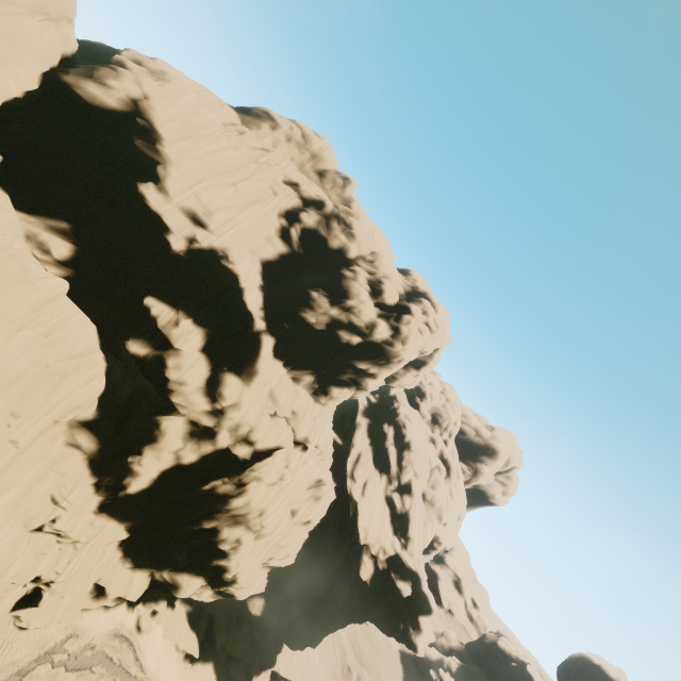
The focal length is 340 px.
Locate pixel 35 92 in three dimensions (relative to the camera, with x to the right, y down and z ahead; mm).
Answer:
(-21376, -17421, 23875)

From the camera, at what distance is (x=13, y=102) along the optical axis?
23.3 metres

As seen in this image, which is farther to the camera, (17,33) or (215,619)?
(215,619)

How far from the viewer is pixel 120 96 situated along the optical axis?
24219mm

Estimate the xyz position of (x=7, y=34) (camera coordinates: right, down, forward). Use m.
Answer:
(-19.07, -17.55, 19.53)

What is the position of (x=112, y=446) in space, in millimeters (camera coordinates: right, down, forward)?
(-15333, 7113, 22875)

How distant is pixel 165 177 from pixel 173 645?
39.6 metres

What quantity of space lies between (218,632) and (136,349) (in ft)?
99.2

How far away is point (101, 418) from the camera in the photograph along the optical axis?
74.9ft

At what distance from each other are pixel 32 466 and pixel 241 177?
2607 cm

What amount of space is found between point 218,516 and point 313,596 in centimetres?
2032

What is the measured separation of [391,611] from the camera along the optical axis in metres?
38.9

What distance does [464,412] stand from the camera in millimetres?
74375

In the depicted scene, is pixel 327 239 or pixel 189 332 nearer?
pixel 189 332

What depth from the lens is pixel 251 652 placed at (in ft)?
120

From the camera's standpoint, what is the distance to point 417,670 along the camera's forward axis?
65312mm

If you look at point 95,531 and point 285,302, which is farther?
point 285,302

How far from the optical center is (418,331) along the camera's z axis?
34.0m

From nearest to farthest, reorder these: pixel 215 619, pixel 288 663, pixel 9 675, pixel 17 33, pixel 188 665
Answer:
1. pixel 9 675
2. pixel 17 33
3. pixel 188 665
4. pixel 215 619
5. pixel 288 663

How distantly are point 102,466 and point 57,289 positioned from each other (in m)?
11.4

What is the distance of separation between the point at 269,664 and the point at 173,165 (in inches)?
2032

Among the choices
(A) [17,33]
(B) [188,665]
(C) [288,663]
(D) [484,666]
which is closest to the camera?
(A) [17,33]

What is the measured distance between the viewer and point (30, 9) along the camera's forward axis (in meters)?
20.4
